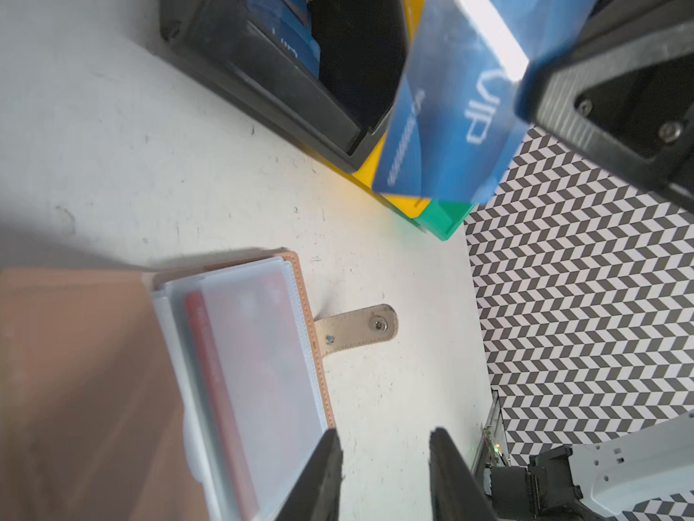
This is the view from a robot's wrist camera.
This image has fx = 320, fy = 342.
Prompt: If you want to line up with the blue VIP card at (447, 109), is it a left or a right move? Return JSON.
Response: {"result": "right"}

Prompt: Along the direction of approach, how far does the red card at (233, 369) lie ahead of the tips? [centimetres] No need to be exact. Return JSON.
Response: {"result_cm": 4}

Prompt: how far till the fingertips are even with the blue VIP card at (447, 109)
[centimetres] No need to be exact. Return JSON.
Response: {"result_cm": 5}

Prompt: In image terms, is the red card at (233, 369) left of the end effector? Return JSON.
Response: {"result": true}

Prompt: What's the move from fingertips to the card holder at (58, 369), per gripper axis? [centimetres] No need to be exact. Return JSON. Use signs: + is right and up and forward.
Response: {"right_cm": -9, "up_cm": 2, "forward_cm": 0}

